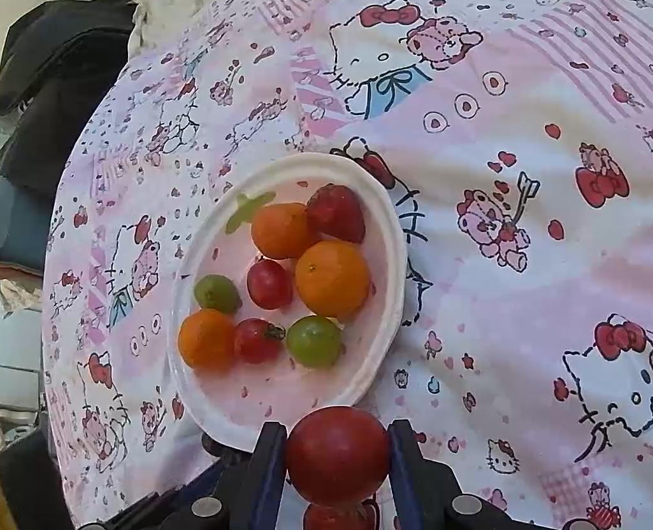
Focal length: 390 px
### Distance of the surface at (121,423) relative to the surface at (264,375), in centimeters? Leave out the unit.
20

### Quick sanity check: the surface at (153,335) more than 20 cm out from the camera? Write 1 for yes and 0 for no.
1

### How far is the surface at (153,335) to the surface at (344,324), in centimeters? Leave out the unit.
19

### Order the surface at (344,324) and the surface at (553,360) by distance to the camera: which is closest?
surface at (553,360)

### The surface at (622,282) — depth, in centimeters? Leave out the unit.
14

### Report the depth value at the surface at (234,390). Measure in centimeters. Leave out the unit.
26

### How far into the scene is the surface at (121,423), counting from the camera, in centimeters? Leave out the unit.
33

